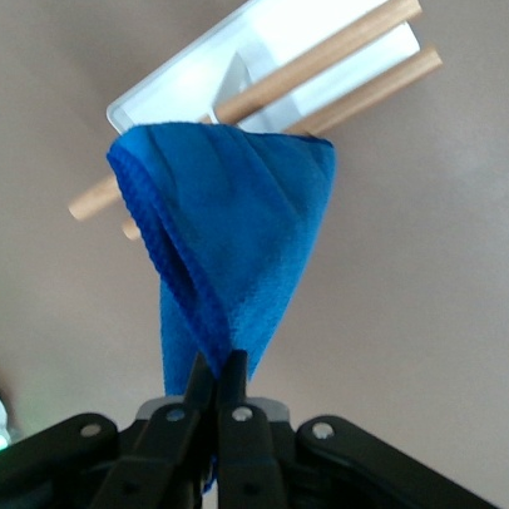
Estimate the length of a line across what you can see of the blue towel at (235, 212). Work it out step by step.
True size ≈ 8.4 cm
Opposite edges: (213, 125), (268, 343)
Size in pixels = sqrt((268 - 213)^2 + (343 - 125)^2) = 225 px
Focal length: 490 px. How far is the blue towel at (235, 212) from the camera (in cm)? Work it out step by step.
Depth = focal length * true size / size in pixels = 490 * 8.4 / 225 = 18.3 cm
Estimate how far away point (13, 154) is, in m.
0.444
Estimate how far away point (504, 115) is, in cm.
40.1
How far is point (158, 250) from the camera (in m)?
0.150
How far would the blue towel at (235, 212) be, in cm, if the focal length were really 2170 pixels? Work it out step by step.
Depth = focal length * true size / size in pixels = 2170 * 8.4 / 225 = 81.0 cm
